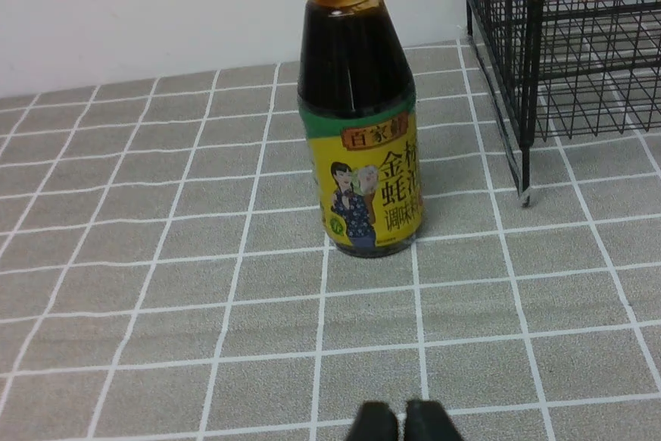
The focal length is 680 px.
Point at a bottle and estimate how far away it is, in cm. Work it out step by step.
Pixel: (361, 151)
Endpoints: (305, 131), (416, 124)
Size in pixels = √((416 - 305)² + (131 - 124)²) = 111 px
Physical size ≈ 5.3 cm
Distance = focal length × physical size / size in pixels = 680 × 5.3 / 111 = 32.5 cm
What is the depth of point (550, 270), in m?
0.350
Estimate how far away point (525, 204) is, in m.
0.393
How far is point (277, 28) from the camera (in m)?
0.540
